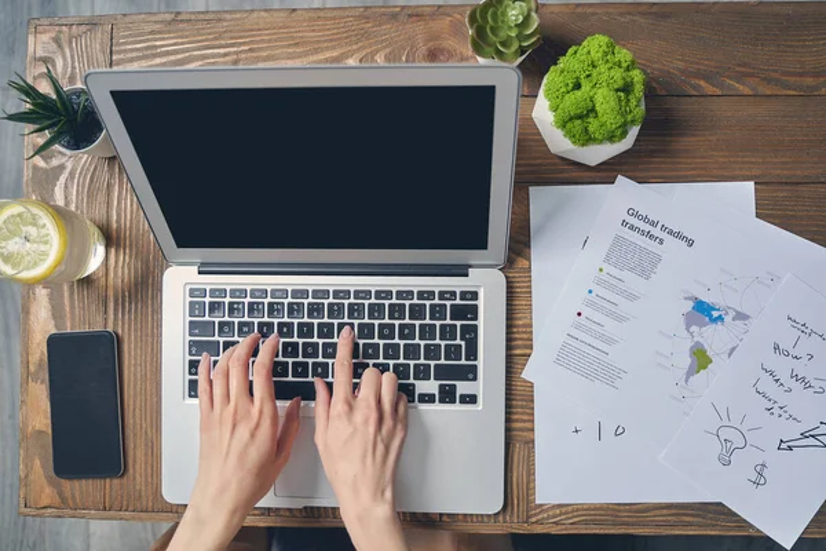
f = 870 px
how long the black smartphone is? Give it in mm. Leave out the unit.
140

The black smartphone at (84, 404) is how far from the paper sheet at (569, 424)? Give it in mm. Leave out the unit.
462

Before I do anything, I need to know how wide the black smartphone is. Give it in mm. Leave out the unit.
65

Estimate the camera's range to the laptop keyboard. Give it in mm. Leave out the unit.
817

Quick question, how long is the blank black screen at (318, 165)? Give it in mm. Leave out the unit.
285

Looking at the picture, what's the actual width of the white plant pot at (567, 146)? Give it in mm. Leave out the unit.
88

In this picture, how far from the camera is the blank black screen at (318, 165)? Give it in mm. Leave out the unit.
713

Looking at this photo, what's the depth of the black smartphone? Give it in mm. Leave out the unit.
839

